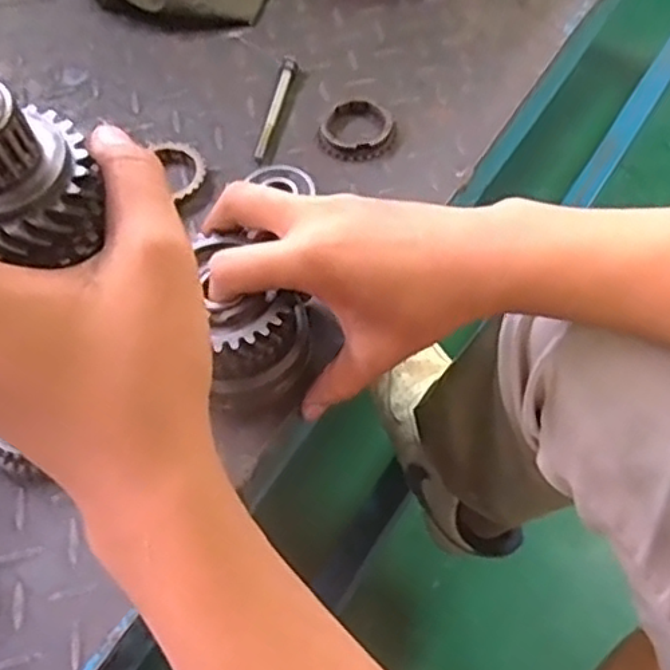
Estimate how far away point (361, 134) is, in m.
0.533
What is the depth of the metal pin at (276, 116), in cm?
54.5
